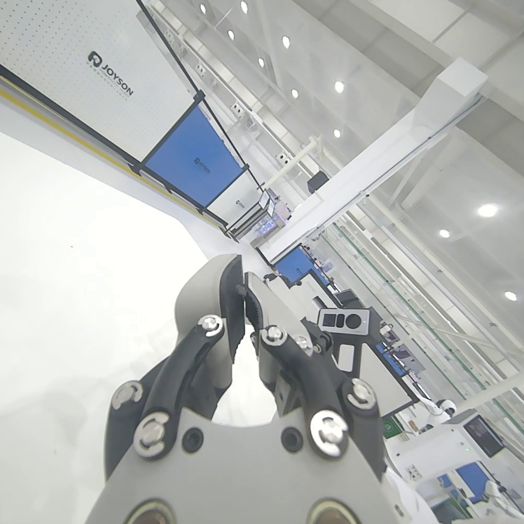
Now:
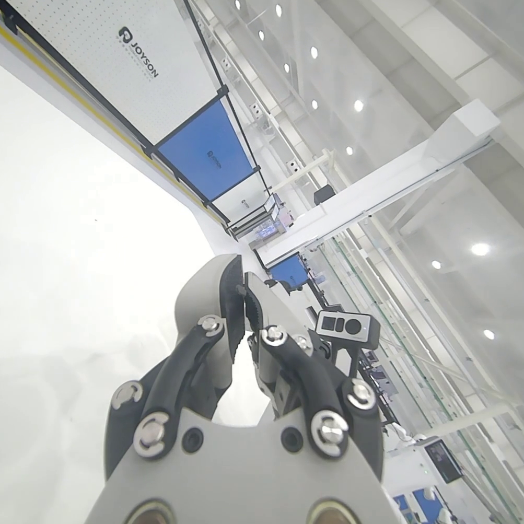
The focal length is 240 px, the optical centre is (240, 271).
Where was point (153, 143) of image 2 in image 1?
[140, 160]
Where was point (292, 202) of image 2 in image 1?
[288, 194]
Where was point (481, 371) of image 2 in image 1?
[508, 335]
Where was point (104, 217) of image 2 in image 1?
[82, 243]
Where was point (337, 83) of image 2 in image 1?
[313, 68]
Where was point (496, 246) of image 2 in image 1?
[504, 205]
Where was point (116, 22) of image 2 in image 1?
[84, 48]
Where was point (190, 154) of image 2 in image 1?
[179, 164]
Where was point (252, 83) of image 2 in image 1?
[229, 84]
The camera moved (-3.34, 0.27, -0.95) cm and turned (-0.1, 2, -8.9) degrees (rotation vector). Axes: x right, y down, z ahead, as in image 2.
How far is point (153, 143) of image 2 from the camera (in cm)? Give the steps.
In image 1: (140, 160)
Lens distortion: small
Without the rotation = (140, 160) rotated by (0.1, -2, 8.9) degrees = (149, 143)
Disparity in x = 149 - 153 = -4 px, too small to triangulate
Depth ≈ 226.3 cm
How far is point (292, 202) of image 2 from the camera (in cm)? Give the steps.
In image 1: (288, 194)
Lens distortion: small
Without the rotation = (288, 194) rotated by (0.1, -2, 8.9) degrees = (291, 202)
Disparity in x = 291 - 292 = -1 px, too small to triangulate
Depth ≈ 462.9 cm
